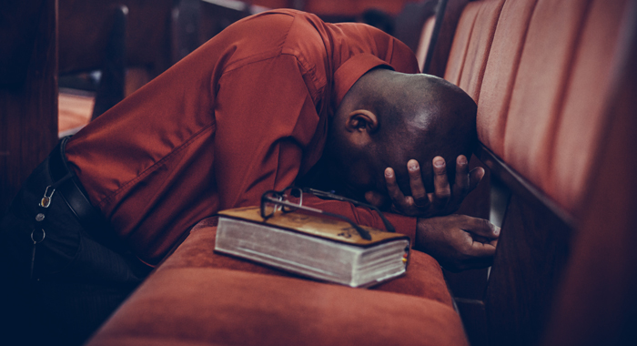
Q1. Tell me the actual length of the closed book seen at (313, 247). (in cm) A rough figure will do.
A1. 20 centimetres

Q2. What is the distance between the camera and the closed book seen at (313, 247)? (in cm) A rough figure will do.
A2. 57 centimetres

